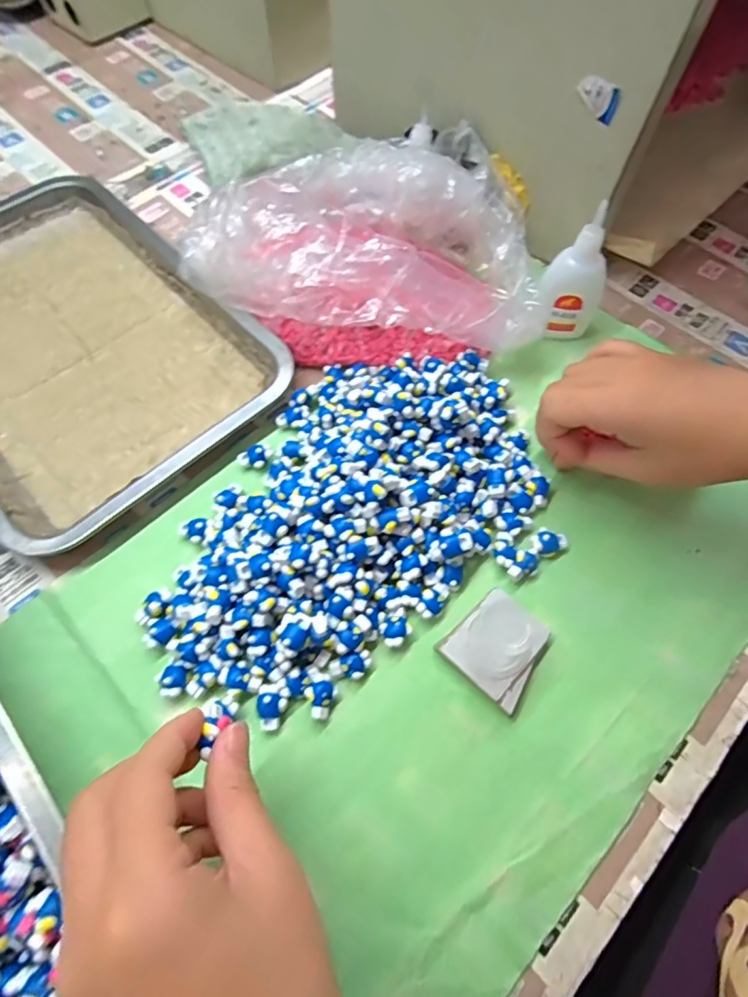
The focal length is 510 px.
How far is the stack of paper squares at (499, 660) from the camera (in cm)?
28.0
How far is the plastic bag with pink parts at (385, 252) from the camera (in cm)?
36.2
